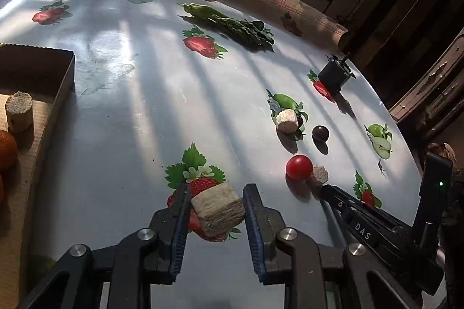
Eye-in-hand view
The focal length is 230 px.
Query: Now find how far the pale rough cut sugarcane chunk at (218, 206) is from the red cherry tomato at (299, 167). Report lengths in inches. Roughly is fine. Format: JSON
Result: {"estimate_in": 6}
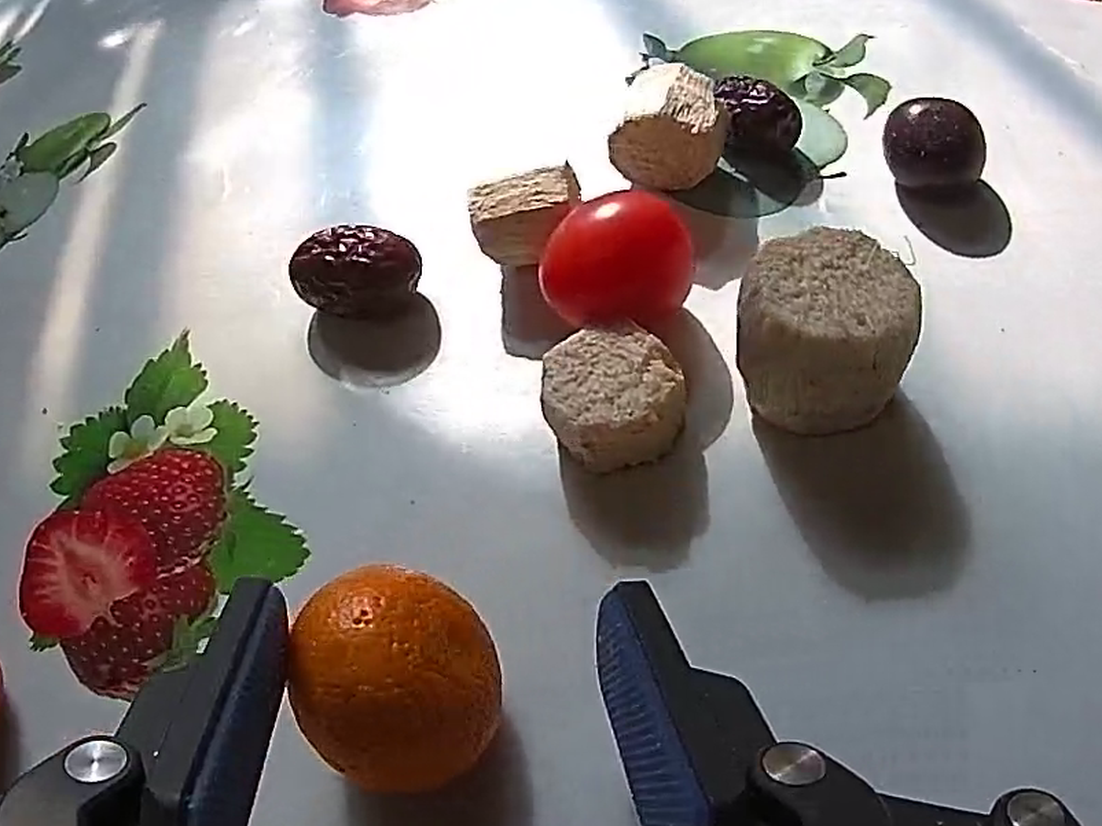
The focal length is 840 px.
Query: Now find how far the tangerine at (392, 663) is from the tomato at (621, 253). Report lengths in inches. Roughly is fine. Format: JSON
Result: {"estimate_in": 4}
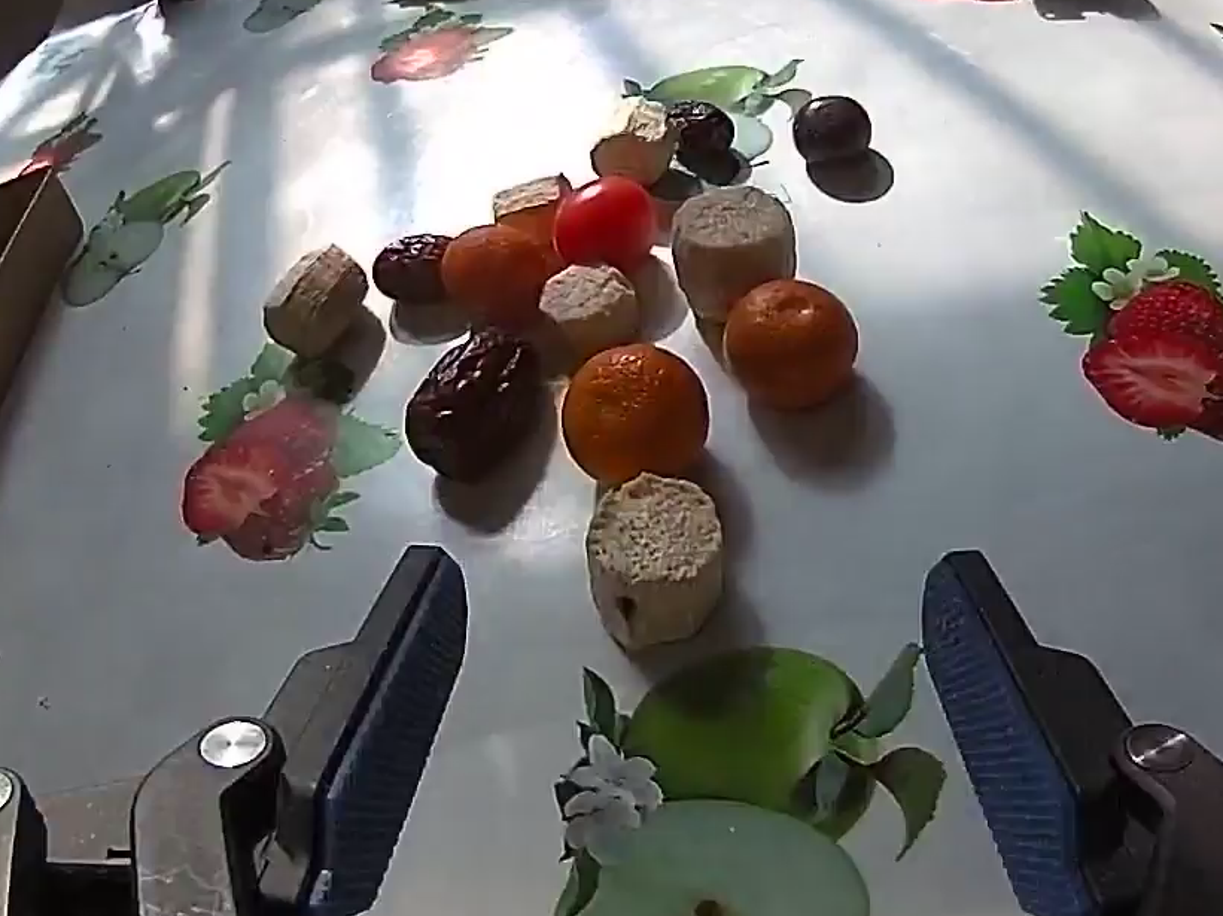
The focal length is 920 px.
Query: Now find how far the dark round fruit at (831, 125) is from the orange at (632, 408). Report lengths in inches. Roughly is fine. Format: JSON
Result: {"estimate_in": 5}
